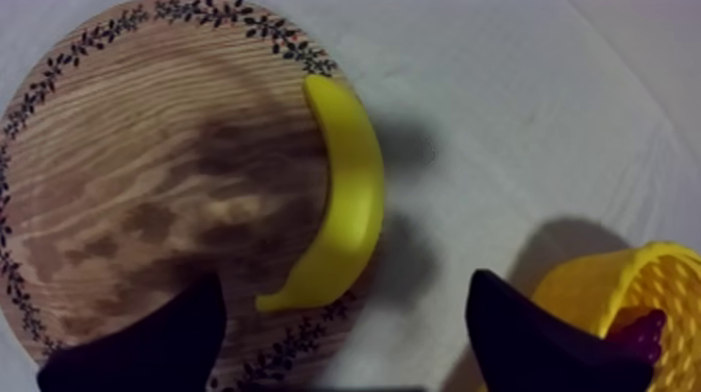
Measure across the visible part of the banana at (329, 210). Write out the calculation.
Actual size ≈ 12.8 cm
Opposite edges: (309, 306), (355, 96)
Size in pixels = sqrt((355 - 309)^2 + (306 - 96)^2) = 215 px
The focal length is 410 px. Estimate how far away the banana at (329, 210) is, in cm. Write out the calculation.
Distance from the camera = focal length * actual size / size in pixels = 410 * 12.8 / 215 = 24.4 cm
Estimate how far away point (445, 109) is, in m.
0.28
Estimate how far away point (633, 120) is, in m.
0.31
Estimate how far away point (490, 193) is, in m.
0.28
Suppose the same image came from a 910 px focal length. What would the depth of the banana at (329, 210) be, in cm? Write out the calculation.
Distance from the camera = focal length * actual size / size in pixels = 910 * 12.8 / 215 = 54.2 cm
